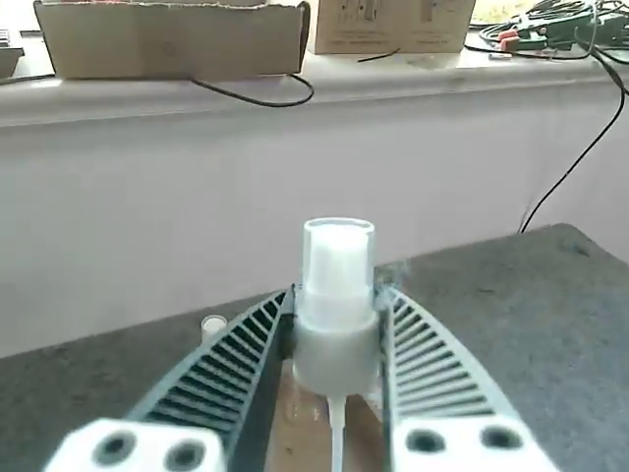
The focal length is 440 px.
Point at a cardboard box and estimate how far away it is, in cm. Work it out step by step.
Pixel: (96, 39)
Edge pixels: (44, 40), (304, 42)
Size in pixels = sqrt((304 - 44)**2 + (42 - 40)**2) = 260 px
Actual size ~ 18.7 cm
Distance from the camera = focal length * actual size / size in pixels = 440 * 18.7 / 260 = 31.6 cm
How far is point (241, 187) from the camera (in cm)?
46.6
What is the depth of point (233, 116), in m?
0.426
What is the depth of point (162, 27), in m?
0.323
